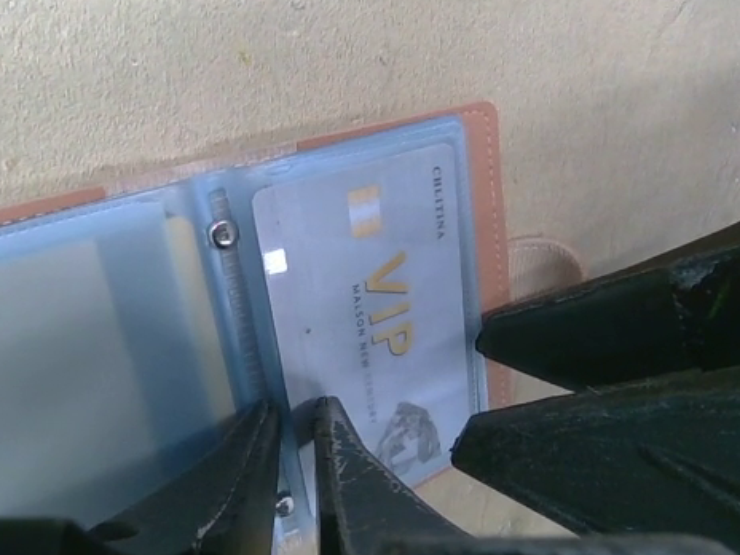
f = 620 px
For the log: distance between the reddish-brown card holder at 493,190 and the pale VIP credit card at 370,310, in inches?
=> Close to 2.1 inches.
Depth estimate for the pale VIP credit card at 370,310, please. I need it in inches.
=> The camera is 5.9 inches from the pale VIP credit card at 370,310.
depth of the spot at pixel 673,117 relative to the reddish-brown card holder at 493,190, how much more
I need it in inches.
=> The gap is 1.5 inches.
i need the depth for the spot at pixel 420,35
I need it in inches.
=> The depth is 6.1 inches.
Which sits further from the lens, the spot at pixel 370,361 or the spot at pixel 98,112?
=> It would be the spot at pixel 370,361.
depth from camera for the spot at pixel 696,444
I need it in inches.
=> Roughly 4.3 inches from the viewpoint.
is the spot at pixel 291,342 closer than 8 inches to the camera
Yes or no?
=> Yes.
Can you tell how far the spot at pixel 104,493 is from the camera, in inches?
=> Around 4.9 inches.
